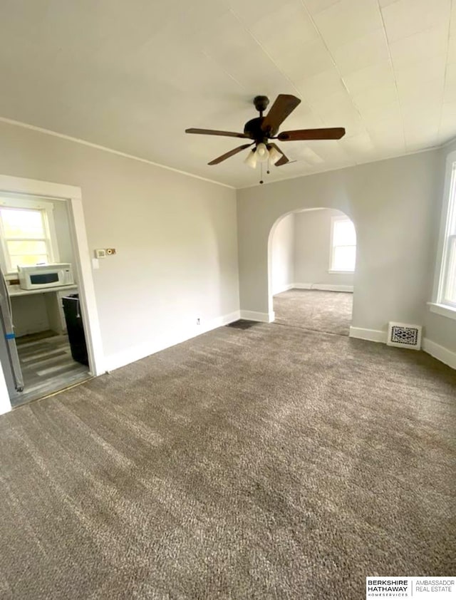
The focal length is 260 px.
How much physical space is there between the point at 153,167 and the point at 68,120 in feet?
4.12

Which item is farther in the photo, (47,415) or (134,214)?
(134,214)

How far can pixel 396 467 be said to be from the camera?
1.65m

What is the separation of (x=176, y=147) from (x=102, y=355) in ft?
8.40

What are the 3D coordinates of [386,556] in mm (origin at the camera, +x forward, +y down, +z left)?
(1167, 1157, -716)

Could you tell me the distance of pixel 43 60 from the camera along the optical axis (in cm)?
156

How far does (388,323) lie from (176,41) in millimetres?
3886

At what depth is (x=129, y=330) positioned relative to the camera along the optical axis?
339 centimetres

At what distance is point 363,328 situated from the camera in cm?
395

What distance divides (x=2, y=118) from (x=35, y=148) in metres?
0.28

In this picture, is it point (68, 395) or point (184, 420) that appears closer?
point (184, 420)

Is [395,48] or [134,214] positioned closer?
[395,48]

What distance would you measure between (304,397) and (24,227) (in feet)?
17.0

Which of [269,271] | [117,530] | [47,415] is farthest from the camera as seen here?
[269,271]

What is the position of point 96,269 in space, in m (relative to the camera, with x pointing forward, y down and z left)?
(2.97, -0.35, 1.51)

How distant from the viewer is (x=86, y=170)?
282 cm

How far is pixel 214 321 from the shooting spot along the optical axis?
15.5 feet

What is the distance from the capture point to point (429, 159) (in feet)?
10.4

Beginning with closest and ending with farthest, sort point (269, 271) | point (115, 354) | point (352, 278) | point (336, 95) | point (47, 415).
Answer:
point (336, 95) < point (47, 415) < point (115, 354) < point (269, 271) < point (352, 278)

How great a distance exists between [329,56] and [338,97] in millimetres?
522

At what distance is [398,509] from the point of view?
1379mm

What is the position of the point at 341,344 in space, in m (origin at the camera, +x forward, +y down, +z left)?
(3.74, 0.65, -1.65)

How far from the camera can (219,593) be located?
106 centimetres
